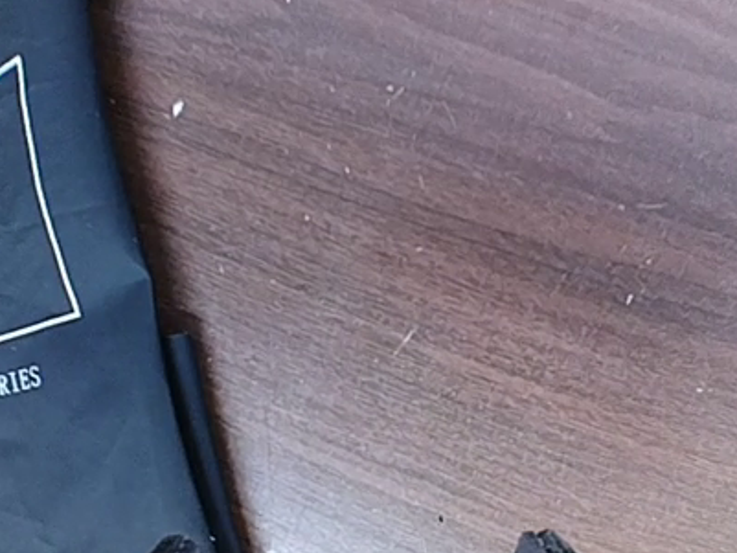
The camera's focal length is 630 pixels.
### Report the depth value at the point at 269,471.
about 0.191 meters

### In this picture, how far from the camera is the point at 322,43?
about 0.195 meters

### Camera-to-point at 61,57 range?
about 0.188 meters

### Measure the point at 322,43 to the point at 269,471, straight line.
about 0.140 meters

